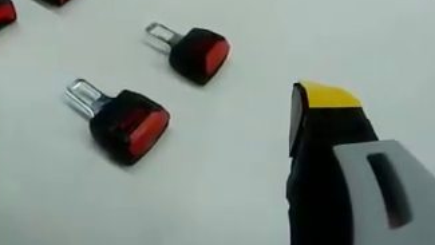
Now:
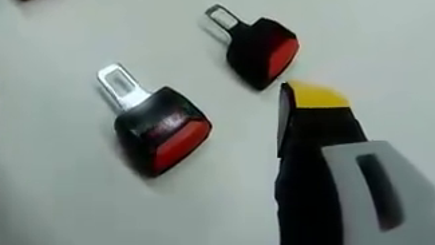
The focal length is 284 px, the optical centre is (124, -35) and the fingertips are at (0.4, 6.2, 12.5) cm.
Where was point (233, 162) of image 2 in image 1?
[191, 146]
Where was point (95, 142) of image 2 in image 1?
[72, 145]
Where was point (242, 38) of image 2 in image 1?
[180, 46]
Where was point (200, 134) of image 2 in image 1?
[162, 123]
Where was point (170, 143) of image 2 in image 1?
[140, 133]
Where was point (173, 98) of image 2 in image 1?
[134, 97]
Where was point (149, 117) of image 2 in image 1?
[118, 115]
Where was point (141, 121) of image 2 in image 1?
[112, 119]
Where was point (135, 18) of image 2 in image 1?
[86, 41]
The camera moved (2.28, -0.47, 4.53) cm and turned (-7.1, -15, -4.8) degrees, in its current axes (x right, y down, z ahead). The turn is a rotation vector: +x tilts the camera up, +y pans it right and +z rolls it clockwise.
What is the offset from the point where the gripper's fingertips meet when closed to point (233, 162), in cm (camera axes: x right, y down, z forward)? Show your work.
Match in image 1: (191, 146)
Lens distortion: too large to triangulate
Estimated depth ≈ 14.8 cm
Right of the camera ≈ 7.4 cm
Down from the camera ≈ 13.4 cm
Offset = (right, down, depth) − fingertips = (7.4, 13.4, 14.8) − (0.4, 6.2, 12.5) = (7.0, 7.2, 2.3) cm
If I closed now, would that point be between the fingertips? no
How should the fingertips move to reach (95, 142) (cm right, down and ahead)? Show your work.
Match in image 1: (72, 145)
Lens distortion: too large to triangulate
Estimated depth ≈ 16.9 cm
Right of the camera ≈ -2.0 cm
Down from the camera ≈ 12.3 cm
Offset = (right, down, depth) − fingertips = (-2.0, 12.3, 16.9) − (0.4, 6.2, 12.5) = (-2.4, 6.1, 4.4) cm
If I closed now, would that point be between the fingertips? no
